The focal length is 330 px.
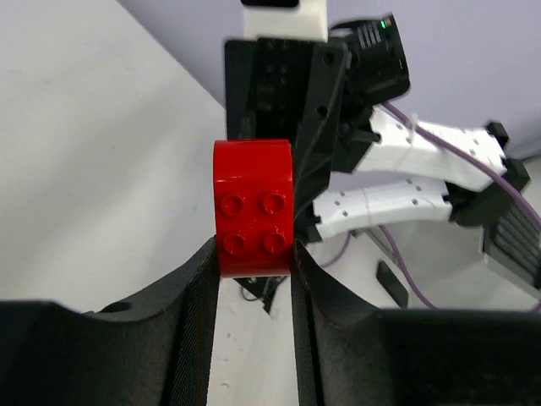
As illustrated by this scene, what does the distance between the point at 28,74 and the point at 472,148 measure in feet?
1.933

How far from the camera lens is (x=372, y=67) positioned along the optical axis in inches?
11.00

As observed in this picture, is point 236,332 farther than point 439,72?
No

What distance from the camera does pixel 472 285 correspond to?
43.52 inches

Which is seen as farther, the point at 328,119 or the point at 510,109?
the point at 510,109

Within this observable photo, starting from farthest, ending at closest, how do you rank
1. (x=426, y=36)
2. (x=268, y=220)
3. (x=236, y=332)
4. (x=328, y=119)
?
(x=426, y=36), (x=236, y=332), (x=328, y=119), (x=268, y=220)

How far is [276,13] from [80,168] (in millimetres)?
354

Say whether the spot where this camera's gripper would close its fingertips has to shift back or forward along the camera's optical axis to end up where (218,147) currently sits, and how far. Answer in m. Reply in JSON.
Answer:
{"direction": "back", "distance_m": 0.021}

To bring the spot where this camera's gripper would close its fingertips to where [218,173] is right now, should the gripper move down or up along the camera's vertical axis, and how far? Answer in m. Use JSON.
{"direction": "up", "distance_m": 0.029}

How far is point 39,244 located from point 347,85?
0.377m

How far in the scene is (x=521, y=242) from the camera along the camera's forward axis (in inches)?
26.73

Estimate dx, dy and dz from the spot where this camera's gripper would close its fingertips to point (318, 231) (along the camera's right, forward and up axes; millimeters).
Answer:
(82, 365, -23)

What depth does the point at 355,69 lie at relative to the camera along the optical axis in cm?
28.1

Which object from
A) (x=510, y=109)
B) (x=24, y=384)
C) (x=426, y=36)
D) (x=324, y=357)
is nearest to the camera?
(x=24, y=384)

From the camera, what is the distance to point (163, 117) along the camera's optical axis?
1.948 ft

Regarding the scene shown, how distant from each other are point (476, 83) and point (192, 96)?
0.550 metres

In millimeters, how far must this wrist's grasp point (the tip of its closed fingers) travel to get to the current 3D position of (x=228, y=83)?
121

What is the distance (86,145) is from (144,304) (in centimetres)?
47.0

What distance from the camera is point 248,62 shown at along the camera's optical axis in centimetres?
21.4

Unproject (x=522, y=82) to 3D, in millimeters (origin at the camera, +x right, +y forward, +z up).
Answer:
(462, 596, 223)

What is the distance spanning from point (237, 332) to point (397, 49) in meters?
0.437

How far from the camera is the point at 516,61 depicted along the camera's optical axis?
1.887ft

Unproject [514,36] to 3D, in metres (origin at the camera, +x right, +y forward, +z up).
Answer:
(0.412, 0.551, 0.283)

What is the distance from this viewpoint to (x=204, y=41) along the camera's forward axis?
0.689 metres

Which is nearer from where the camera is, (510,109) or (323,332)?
(323,332)

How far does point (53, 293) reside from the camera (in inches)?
14.51

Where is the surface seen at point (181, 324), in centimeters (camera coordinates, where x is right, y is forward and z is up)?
(-2.0, 7.4, -2.7)
